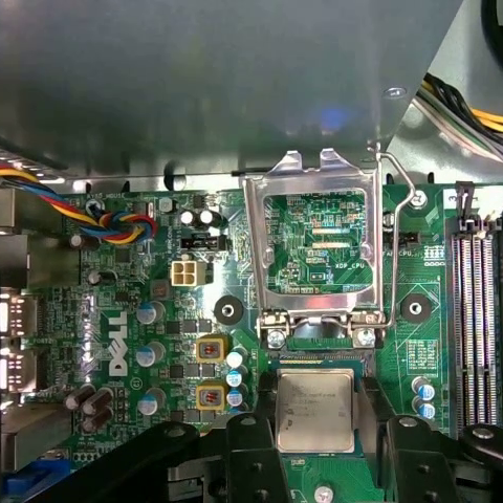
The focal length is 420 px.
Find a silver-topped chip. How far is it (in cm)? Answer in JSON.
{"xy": [313, 407], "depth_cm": 15.9}
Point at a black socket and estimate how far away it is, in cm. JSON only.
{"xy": [322, 359], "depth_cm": 16.5}
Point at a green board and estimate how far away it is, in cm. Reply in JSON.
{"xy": [128, 346], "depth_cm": 17.1}
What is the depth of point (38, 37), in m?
0.074
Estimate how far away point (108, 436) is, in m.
0.171
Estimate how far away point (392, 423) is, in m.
0.110
